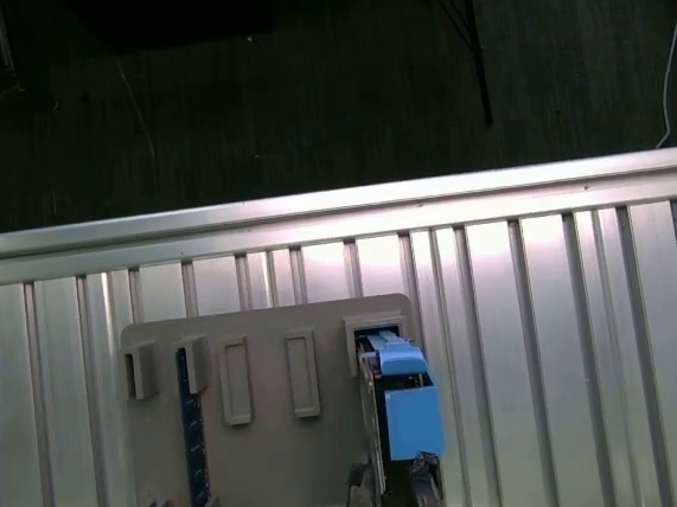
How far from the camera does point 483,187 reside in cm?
33.7

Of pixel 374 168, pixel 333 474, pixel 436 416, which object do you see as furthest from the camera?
pixel 374 168

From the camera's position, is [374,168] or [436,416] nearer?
[436,416]

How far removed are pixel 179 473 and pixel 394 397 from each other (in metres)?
0.217

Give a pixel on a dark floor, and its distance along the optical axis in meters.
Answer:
(320, 83), 1.156 meters

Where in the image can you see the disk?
(408, 410)

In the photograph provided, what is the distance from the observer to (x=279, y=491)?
12.52 inches

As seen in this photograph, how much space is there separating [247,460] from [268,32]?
3.615 ft

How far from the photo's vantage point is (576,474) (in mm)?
322

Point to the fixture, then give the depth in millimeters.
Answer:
(272, 463), 319 millimeters

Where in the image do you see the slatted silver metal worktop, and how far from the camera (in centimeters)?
(557,332), 32.9 centimeters

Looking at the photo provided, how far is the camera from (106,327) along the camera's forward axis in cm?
33.3

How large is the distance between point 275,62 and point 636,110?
895 millimetres

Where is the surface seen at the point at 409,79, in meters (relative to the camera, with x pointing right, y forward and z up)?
(0.174, 1.153, 0.424)

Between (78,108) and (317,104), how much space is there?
1.931 ft

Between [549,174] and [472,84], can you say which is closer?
[549,174]

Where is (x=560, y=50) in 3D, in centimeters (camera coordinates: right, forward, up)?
(55.2, 116.5, 50.6)

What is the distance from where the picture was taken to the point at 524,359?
328mm

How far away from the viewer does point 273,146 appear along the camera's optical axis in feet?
3.750

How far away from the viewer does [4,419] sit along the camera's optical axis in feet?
1.085

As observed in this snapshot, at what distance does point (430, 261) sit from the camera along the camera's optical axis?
0.335 metres
